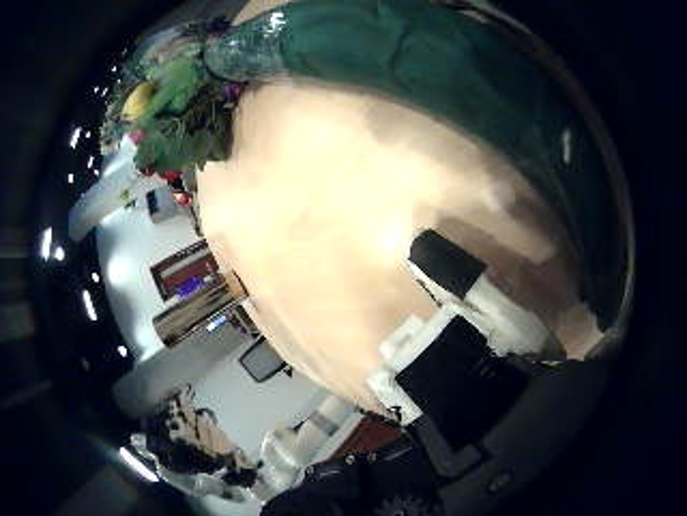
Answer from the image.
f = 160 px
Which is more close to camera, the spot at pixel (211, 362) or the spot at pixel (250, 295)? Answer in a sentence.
Looking at the spot at pixel (211, 362) and the spot at pixel (250, 295), what sits nearer the lens is the spot at pixel (250, 295).
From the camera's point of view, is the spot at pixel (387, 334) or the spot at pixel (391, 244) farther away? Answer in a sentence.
Between the spot at pixel (391, 244) and the spot at pixel (387, 334), the object deeper in the scene is the spot at pixel (387, 334).
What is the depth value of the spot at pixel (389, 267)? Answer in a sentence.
The camera depth at the spot at pixel (389, 267) is 97 mm.
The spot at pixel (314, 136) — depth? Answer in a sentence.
The image puts the spot at pixel (314, 136) at a depth of 86 mm.
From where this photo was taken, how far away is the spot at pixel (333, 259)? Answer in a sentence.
The estimated depth of the spot at pixel (333, 259) from the camera is 125 mm.
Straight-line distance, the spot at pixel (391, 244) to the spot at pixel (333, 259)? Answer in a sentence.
The distance separating the spot at pixel (391, 244) and the spot at pixel (333, 259) is roughly 51 mm.
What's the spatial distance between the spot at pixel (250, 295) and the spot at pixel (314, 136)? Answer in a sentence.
The spot at pixel (314, 136) lies at a distance from the spot at pixel (250, 295) of about 451 mm.
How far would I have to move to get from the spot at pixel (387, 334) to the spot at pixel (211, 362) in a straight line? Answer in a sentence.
The actual distance between the spot at pixel (387, 334) and the spot at pixel (211, 362) is close to 2720 mm.
